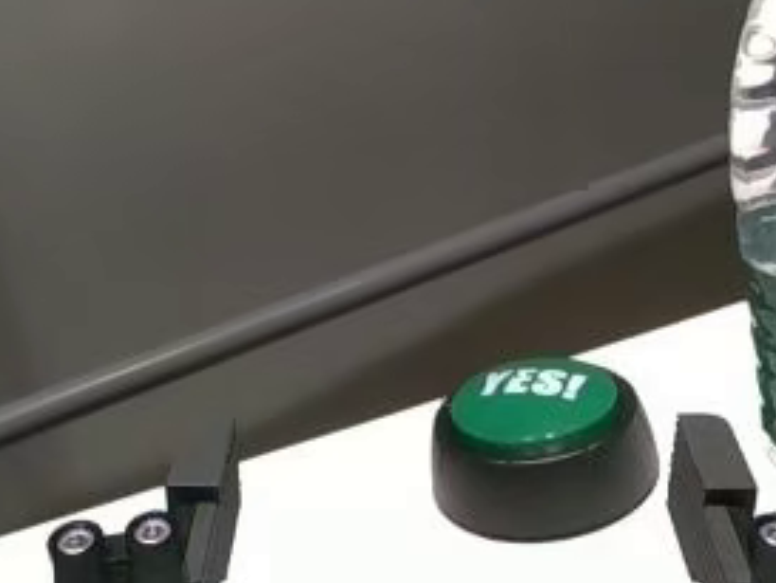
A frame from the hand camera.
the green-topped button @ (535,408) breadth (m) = 0.060
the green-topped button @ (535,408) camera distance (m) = 0.402
